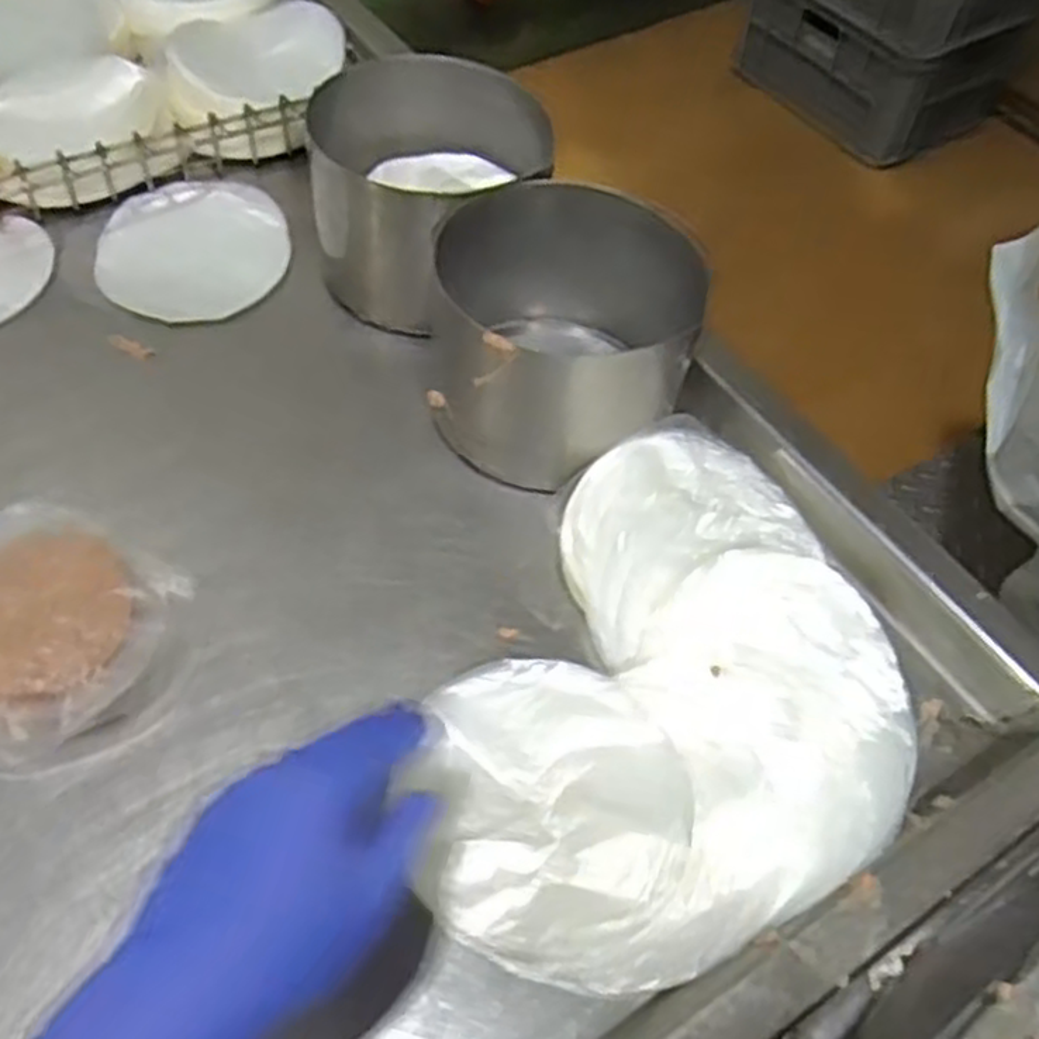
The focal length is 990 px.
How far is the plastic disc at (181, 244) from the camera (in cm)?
66.0
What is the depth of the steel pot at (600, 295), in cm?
55.2
